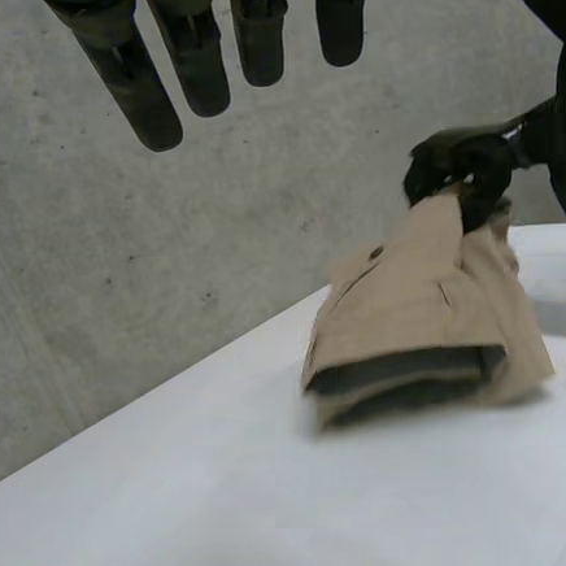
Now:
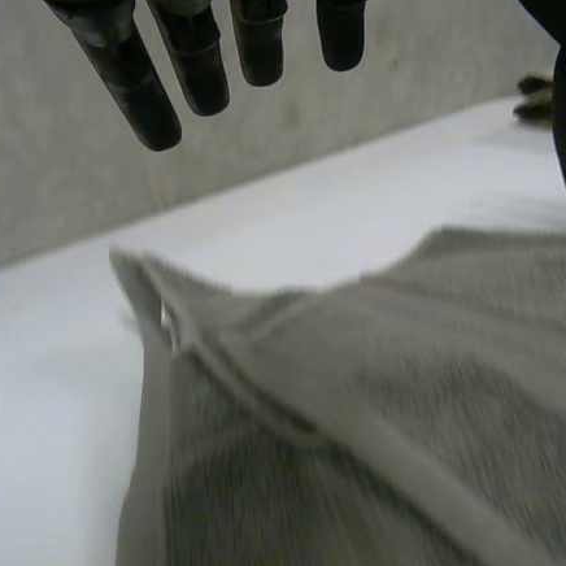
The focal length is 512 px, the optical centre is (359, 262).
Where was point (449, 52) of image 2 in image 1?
[354, 205]
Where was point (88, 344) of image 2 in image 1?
out of view
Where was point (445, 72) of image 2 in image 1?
[354, 223]
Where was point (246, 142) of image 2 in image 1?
[165, 335]
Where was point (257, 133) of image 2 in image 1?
[176, 323]
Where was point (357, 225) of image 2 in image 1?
[291, 433]
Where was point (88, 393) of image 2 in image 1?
out of view
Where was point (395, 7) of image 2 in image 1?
[296, 177]
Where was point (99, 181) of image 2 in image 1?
[6, 416]
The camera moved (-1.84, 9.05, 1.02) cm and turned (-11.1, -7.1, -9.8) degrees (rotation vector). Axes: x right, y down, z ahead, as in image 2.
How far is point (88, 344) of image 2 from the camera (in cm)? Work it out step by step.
In image 1: out of view, so can't triangulate
Depth ≈ 37.1 cm
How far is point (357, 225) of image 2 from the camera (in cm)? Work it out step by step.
In image 1: (291, 433)
Lens distortion: small
With the camera's turn undone = (291, 433) rotated by (11.1, 7.1, 9.8) degrees = (338, 319)
Shift in y = 319 - 225 = 94 px
Pixels from centre = 319 - 262 = 57 px
Depth = (focal length · move down - pixels from centre · move ahead) / shift = (512 · 9.05 - 57 · 1.02) / 94 = (4633.6 - 58.14) / 94 = 4575.46 / 94 = 48.7 cm
